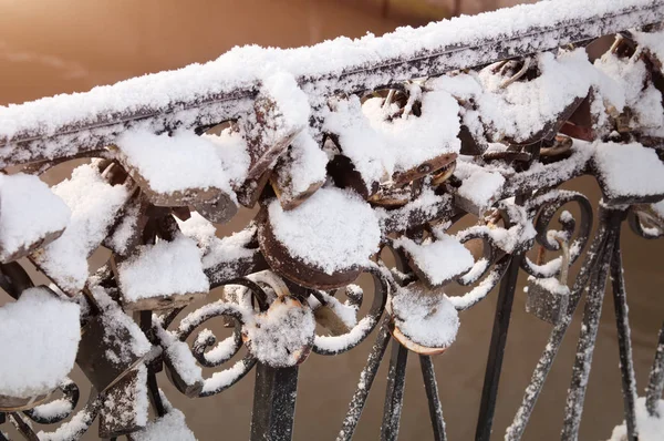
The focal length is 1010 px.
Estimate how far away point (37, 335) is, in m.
0.551
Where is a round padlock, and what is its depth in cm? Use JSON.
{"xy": [279, 327], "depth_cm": 66.4}
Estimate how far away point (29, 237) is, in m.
0.522
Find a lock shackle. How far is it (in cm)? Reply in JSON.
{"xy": [564, 259], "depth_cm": 85.2}
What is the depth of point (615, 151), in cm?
81.6
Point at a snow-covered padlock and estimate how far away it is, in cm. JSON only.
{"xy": [320, 238], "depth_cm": 61.2}
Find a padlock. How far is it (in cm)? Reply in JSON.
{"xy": [110, 342], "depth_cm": 59.5}
